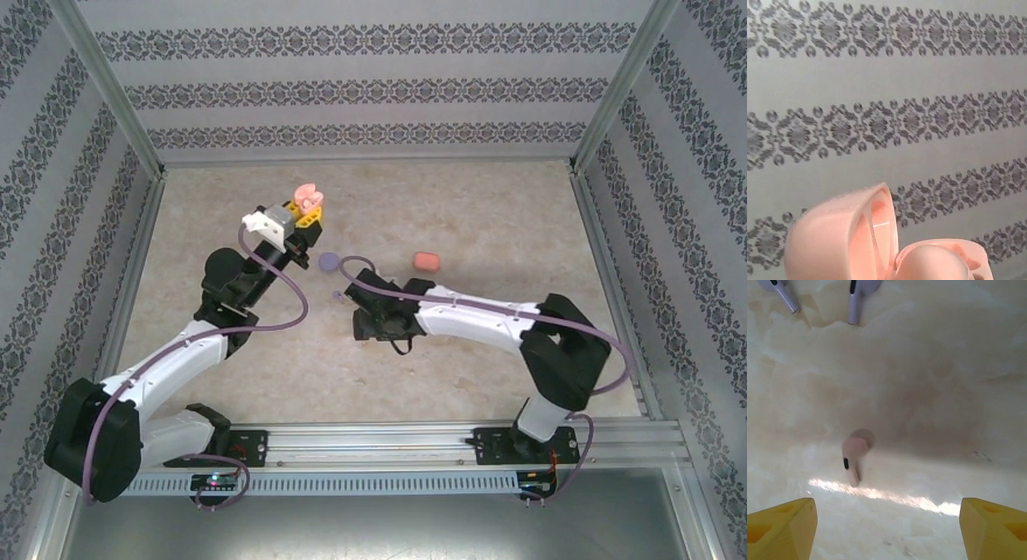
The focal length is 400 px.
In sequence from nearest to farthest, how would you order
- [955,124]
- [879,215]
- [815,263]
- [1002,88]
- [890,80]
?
[815,263], [879,215], [890,80], [955,124], [1002,88]

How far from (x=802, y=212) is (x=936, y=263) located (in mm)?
507

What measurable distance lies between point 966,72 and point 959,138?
11.3cm

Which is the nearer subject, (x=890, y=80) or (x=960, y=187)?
(x=890, y=80)

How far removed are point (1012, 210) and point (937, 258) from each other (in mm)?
744

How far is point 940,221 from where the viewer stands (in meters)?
0.67

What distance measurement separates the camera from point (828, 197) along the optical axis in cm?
56.7

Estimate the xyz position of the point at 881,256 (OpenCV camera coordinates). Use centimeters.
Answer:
(-0.1, 2.5, 8.4)

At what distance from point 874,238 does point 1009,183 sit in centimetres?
71.2

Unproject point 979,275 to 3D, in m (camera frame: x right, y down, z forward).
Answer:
(0.018, 0.026, 0.073)

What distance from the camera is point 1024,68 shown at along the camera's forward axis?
74.4cm

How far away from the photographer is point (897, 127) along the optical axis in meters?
0.61

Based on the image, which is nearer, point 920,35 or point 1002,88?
point 920,35

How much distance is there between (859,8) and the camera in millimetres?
574

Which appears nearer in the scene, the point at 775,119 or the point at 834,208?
the point at 834,208

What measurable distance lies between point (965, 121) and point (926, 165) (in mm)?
109

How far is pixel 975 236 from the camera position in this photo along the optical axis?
0.71 metres

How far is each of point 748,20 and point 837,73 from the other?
0.12 m

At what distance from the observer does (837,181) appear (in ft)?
1.88

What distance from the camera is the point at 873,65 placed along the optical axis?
0.59 m

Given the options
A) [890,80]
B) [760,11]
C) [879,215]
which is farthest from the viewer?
[890,80]

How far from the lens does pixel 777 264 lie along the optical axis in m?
0.54

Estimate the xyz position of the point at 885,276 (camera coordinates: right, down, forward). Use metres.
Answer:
(0.000, 0.028, 0.079)
